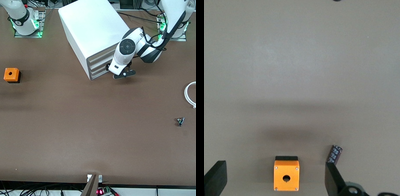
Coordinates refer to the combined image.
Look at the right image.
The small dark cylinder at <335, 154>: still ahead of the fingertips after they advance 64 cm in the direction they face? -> no
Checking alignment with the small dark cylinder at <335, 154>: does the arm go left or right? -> right
